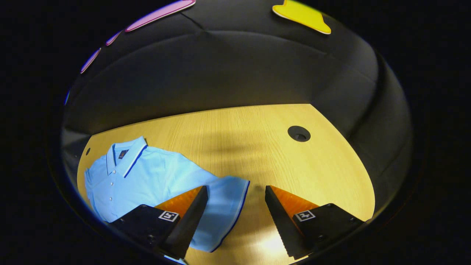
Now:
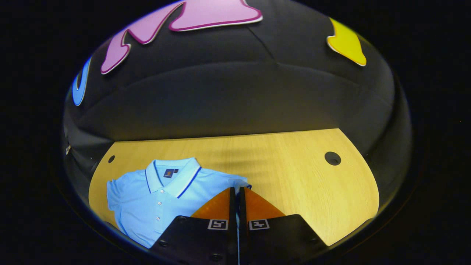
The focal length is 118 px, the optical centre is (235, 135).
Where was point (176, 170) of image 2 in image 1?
[127, 150]
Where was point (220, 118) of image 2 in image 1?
[165, 94]
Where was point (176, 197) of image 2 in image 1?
[123, 176]
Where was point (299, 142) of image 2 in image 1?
[256, 116]
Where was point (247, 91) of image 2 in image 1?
[183, 62]
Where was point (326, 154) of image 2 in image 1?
[289, 128]
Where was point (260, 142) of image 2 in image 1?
[210, 117]
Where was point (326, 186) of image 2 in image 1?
[290, 166]
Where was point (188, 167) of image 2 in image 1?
[136, 146]
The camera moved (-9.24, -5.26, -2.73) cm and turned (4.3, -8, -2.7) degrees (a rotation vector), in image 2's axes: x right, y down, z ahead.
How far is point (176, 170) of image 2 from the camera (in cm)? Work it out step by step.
In image 1: (127, 150)
Lens distortion: too large to triangulate
Depth ≈ 27.0 cm
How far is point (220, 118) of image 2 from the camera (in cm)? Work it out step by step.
In image 1: (165, 94)
Lens distortion: too large to triangulate
Depth ≈ 28.5 cm
